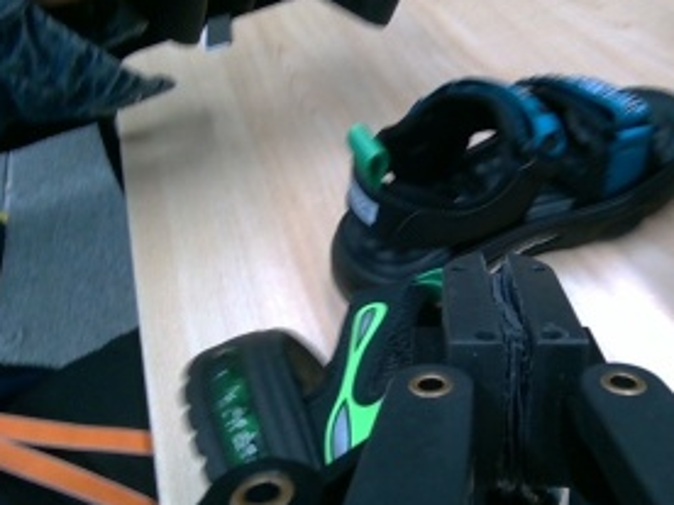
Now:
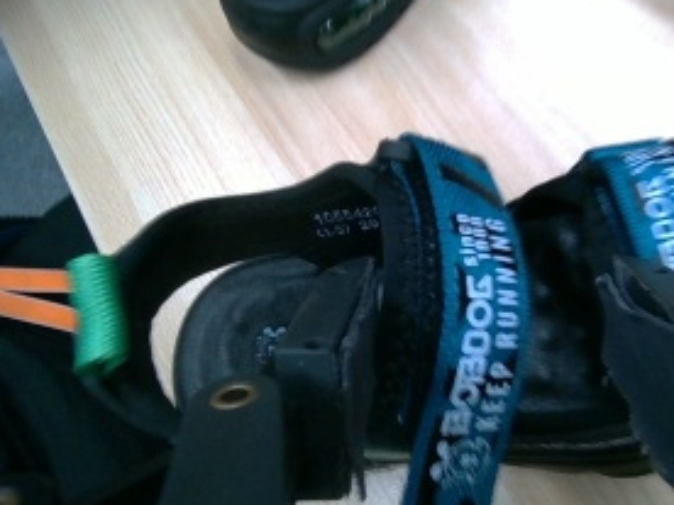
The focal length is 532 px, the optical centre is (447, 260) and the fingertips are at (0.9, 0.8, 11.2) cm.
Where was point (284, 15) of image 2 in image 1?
[379, 287]
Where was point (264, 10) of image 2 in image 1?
[368, 280]
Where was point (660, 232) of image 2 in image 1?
out of view
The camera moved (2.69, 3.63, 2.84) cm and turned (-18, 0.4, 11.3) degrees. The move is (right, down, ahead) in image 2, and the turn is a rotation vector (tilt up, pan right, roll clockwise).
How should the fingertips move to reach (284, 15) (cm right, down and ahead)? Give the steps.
Match in image 1: (379, 287)
Lens distortion: small
Corrected for the turn = (379, 287) rotated by (18, -0.4, -11.3) degrees = (363, 132)
Disparity in y = 132 - 15 = 117 px
Pixels from centre = 132 - 260 = -128 px
Depth = (focal length * move down - pixels from centre * move ahead) / disparity = (532 * 3.63 - (-128) * 2.84) / 117 = (1931.16 - (-363.52)) / 117 = 2294.68 / 117 = 19.6 cm
Right of the camera = (x - centre x) * depth / focal length = (284 - 447) * 19.6 / 532 = -6.0 cm
Down from the camera = (y - centre y) * depth / focal length = (15 - 260) * 19.6 / 532 = -9.0 cm
Offset = (right, down, depth) - fingertips = (-6.0, -9.0, 19.6) - (0.9, 0.8, 11.2) = (-6.9, -9.8, 8.4) cm
Between the fingers? no
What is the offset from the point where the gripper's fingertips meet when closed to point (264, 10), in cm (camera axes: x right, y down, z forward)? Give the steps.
Match in image 1: (368, 280)
Lens distortion: small
Corrected for the turn = (368, 280) rotated by (18, -0.4, -11.3) degrees = (350, 126)
Disparity in y = 126 - 10 = 116 px
Pixels from centre = 126 - 260 = -134 px
Depth = (focal length * move down - pixels from centre * move ahead) / disparity = (532 * 3.63 - (-134) * 2.84) / 116 = (1931.16 - (-380.56)) / 116 = 2311.72 / 116 = 19.9 cm
Right of the camera = (x - centre x) * depth / focal length = (264 - 447) * 19.9 / 532 = -6.8 cm
Down from the camera = (y - centre y) * depth / focal length = (10 - 260) * 19.9 / 532 = -9.4 cm
Offset = (right, down, depth) - fingertips = (-6.8, -9.4, 19.9) - (0.9, 0.8, 11.2) = (-7.7, -10.2, 8.7) cm
Between the fingers? no
